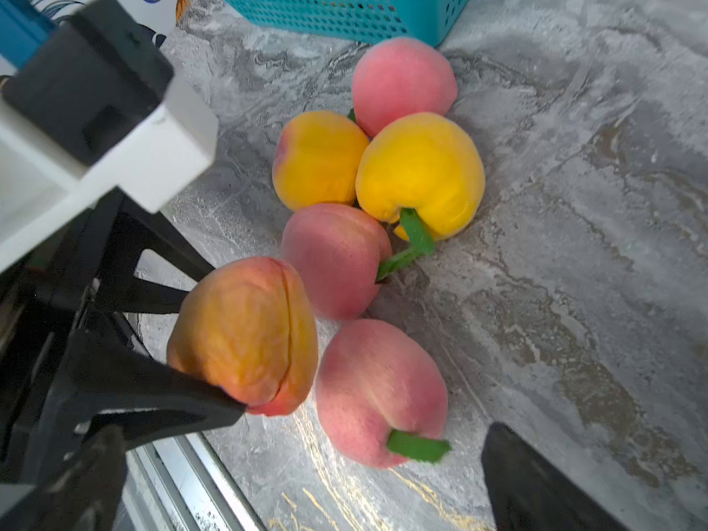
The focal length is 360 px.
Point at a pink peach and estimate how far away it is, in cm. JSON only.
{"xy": [379, 388], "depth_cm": 17.5}
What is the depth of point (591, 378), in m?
0.20
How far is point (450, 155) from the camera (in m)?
0.21
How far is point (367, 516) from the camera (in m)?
0.23
